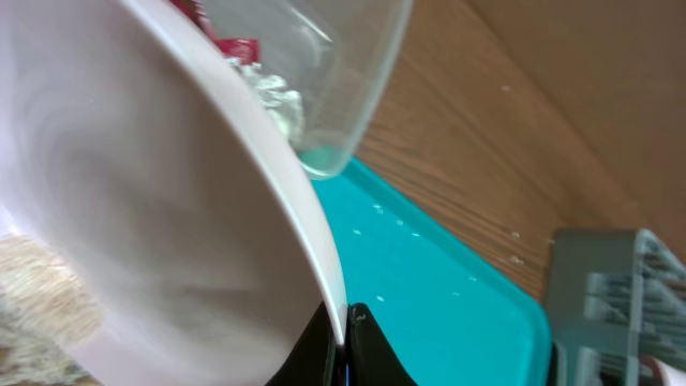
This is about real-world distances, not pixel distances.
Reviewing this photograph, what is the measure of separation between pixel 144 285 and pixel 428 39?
0.415m

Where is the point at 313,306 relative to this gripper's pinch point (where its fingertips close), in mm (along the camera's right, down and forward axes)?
(-8, -1, 6)

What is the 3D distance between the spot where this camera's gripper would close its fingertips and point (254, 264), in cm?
3.2

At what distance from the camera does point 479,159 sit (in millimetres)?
451

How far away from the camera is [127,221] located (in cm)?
12.1

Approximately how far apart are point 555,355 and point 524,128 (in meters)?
0.313

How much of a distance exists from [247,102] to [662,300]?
0.774 metres

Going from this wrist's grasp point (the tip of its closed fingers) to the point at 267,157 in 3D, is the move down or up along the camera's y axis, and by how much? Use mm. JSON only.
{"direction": "up", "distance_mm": 41}

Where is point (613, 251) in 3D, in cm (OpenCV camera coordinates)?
(35.1, 7.5, 44.8)

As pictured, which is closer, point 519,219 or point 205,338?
point 205,338

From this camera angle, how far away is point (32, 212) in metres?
0.128

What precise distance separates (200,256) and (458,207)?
1.153 feet

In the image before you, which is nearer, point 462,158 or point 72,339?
point 72,339

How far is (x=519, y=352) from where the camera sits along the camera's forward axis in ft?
1.434

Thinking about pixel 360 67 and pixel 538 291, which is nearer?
pixel 360 67

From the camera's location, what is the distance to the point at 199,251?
0.385 feet

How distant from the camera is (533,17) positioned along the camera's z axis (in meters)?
0.468

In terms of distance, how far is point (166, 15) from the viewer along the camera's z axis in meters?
0.067

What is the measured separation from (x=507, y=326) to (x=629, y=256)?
6.96 inches

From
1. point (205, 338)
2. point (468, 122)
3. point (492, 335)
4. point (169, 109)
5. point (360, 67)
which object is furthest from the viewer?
point (468, 122)

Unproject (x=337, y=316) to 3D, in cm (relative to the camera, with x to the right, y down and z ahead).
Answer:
(-0.1, 2.6, 7.2)

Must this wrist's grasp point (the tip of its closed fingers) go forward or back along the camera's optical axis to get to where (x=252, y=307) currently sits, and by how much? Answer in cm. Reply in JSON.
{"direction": "forward", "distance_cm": 2.3}

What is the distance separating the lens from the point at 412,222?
365mm

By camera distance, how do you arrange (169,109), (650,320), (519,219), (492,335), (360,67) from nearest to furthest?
(169,109)
(360,67)
(492,335)
(519,219)
(650,320)

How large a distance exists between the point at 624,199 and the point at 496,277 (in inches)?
17.74

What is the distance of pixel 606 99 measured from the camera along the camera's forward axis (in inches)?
20.73

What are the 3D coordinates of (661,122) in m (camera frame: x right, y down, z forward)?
(0.484, -0.108, 0.525)
